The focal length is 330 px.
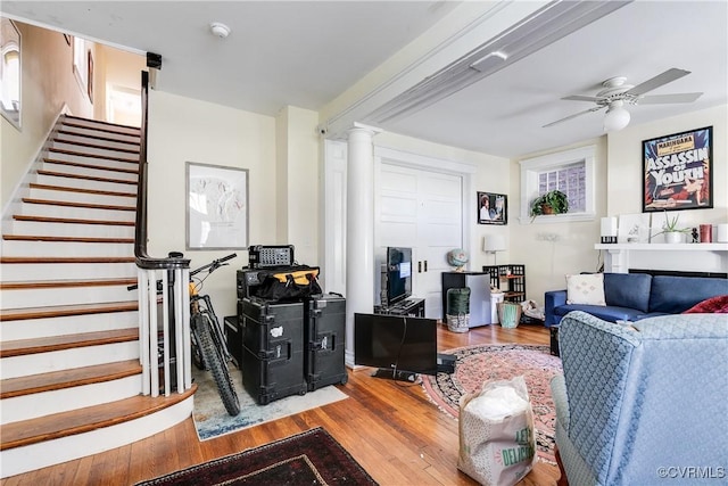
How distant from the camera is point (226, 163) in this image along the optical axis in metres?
3.72

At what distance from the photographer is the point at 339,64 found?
2842 millimetres

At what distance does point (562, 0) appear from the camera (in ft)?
5.07

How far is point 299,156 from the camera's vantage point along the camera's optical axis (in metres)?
3.75

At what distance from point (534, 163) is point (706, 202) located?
7.26 feet

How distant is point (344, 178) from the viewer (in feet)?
12.8

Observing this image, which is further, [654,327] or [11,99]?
[11,99]

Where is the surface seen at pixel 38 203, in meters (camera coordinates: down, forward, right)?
(-0.36, 2.99, -2.98)

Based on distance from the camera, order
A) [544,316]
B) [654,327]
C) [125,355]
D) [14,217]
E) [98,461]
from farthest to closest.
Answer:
[544,316] → [14,217] → [125,355] → [98,461] → [654,327]

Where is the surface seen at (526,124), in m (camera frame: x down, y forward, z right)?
(-1.52, 4.19, 2.08)

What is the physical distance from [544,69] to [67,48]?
5649mm

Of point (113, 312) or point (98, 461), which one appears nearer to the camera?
point (98, 461)

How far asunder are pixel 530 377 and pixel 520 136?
10.8 ft

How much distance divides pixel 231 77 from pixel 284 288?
81.9 inches

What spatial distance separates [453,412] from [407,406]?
0.33 meters

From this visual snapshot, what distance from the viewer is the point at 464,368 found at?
3.18 m

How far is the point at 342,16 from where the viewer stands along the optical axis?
225cm

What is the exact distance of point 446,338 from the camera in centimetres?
423

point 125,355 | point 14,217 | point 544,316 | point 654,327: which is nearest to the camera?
point 654,327

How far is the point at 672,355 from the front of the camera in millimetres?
1016

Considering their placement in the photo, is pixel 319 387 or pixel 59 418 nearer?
pixel 59 418

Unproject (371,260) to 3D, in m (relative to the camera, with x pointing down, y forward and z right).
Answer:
(0.17, 3.31, 0.07)

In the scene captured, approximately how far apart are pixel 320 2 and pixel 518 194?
478 cm
